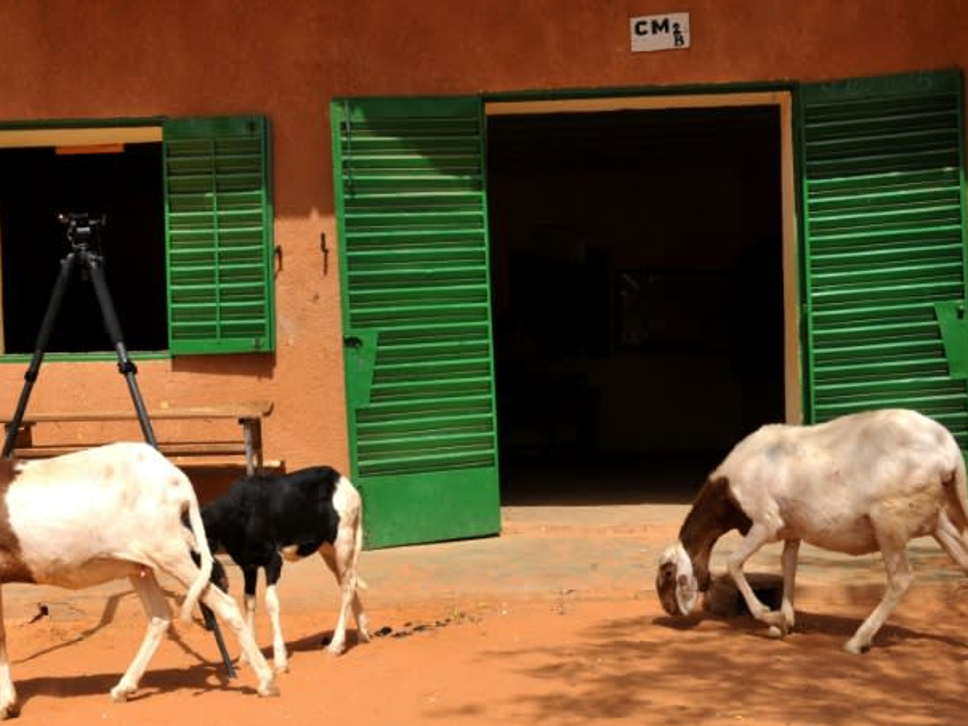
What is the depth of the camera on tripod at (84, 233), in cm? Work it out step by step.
Edge pixels: (57, 218), (106, 218)
True size ≈ 23.6 cm
Apparent size = 106 - 57 = 49 px
Focal length ≈ 1480 px
Distance = focal length · true size / apparent size = 1480 · 23.6 / 49 = 712.8 cm
